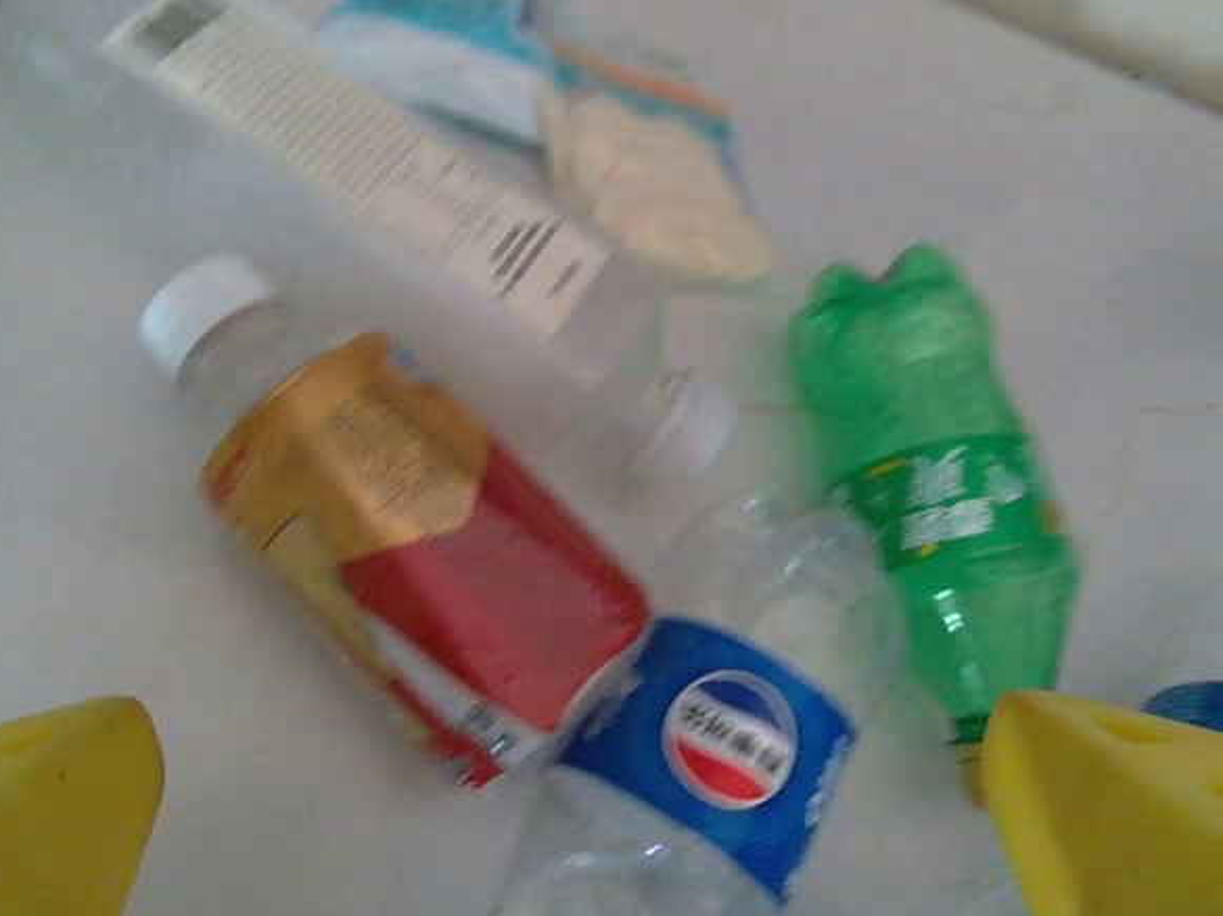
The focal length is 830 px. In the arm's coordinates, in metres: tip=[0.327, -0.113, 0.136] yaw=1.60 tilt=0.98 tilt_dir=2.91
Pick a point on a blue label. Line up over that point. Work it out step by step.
Blue label: pixel (713, 735)
Spot straight below the gripper: (393, 804)
Error right in the image ~ 0.055 m
Error up in the image ~ 0.009 m
Image right, in the arm's axes = (cos(yaw), sin(yaw)) = (cos(1.60), sin(1.60)) = (-0.029, 1.000)
Image up, in the arm's axes = (-sin(yaw), cos(yaw)) = (-1.000, -0.029)
Move = error right * image right + error up * image up = 0.055 * (-0.029, 1.000) + 0.009 * (-1.000, -0.029) = (-0.011, 0.055) m
Target = tip + move = (0.327, -0.113) + (-0.011, 0.055) = (0.316, -0.058) m
Length of the move = sqrt((-0.011)**2 + 0.055**2) = 0.056 m
Lined up already (within 0.02 m)? 0.056 >= 0.02, so no
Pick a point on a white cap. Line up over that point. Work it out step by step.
White cap: pixel (216, 287)
Spot straight below the gripper: (393, 804)
Error right in the image ~ -0.056 m
Error up in the image ~ 0.104 m
Image right, in the arm's axes = (cos(yaw), sin(yaw)) = (cos(1.60), sin(1.60)) = (-0.029, 1.000)
Image up, in the arm's axes = (-sin(yaw), cos(yaw)) = (-1.000, -0.029)
Move = error right * image right + error up * image up = -0.056 * (-0.029, 1.000) + 0.104 * (-1.000, -0.029) = (-0.102, -0.059) m
Target = tip + move = (0.327, -0.113) + (-0.102, -0.059) = (0.225, -0.172) m
Length of the move = sqrt((-0.102)**2 + (-0.059)**2) = 0.118 m
Lined up already (within 0.02 m)? 0.118 >= 0.02, so no
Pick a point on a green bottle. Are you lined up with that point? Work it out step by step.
Green bottle: pixel (922, 438)
Spot straight below the gripper: (393, 804)
Error right in the image ~ 0.128 m
Error up in the image ~ 0.089 m
Image right, in the arm's axes = (cos(yaw), sin(yaw)) = (cos(1.60), sin(1.60)) = (-0.029, 1.000)
Image up, in the arm's axes = (-sin(yaw), cos(yaw)) = (-1.000, -0.029)
Move = error right * image right + error up * image up = 0.128 * (-0.029, 1.000) + 0.089 * (-1.000, -0.029) = (-0.093, 0.125) m
Target = tip + move = (0.327, -0.113) + (-0.093, 0.125) = (0.234, 0.012) m
Length of the move = sqrt((-0.093)**2 + 0.125**2) = 0.156 m
Lined up (within 0.02 m)? 0.156 >= 0.02, so no
